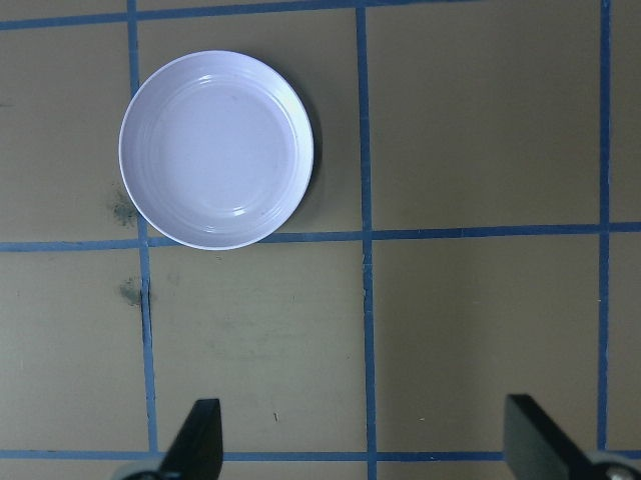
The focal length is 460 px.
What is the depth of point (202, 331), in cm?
50.1
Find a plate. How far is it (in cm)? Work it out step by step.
Position in the image: (216, 144)
Endpoints: (216, 51), (216, 249)
Apparent size = 249 - 51 = 198 px
True size ≈ 19.8 cm
Distance = focal length * true size / apparent size = 460 * 19.8 / 198 = 46.0 cm
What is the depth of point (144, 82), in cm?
49.1
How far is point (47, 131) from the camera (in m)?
0.50
